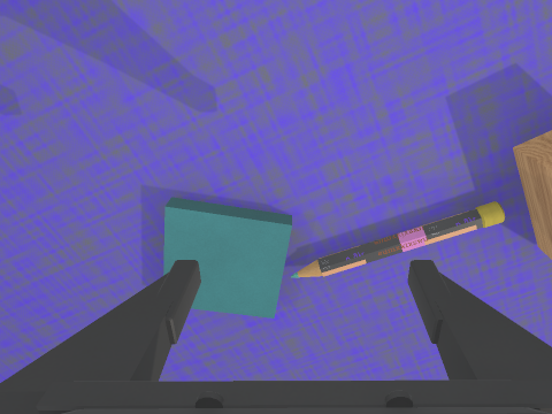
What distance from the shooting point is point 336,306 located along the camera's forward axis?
0.671 feet

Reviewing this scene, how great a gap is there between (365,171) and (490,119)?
58mm

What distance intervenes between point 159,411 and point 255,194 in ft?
0.386

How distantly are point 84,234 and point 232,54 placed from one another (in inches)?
4.43

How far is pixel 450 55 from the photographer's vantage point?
14.4cm

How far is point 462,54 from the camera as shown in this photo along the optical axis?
0.472 ft

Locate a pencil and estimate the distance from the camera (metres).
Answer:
(405, 240), 0.173 metres

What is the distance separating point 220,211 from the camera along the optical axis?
0.174m

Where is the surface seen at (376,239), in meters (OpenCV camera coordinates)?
(0.051, 0.016, 0.184)

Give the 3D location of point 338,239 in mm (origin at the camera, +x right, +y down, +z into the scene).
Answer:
(32, 16, 185)

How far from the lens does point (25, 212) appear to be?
0.186 m

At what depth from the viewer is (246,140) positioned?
6.49 inches

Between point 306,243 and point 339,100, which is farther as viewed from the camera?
point 306,243

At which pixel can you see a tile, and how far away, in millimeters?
(229, 254), 180 millimeters

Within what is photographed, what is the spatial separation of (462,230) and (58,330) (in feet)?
0.726

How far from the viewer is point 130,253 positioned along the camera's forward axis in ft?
0.638

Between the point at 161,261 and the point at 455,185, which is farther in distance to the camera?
the point at 161,261

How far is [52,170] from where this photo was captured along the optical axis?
6.93 inches
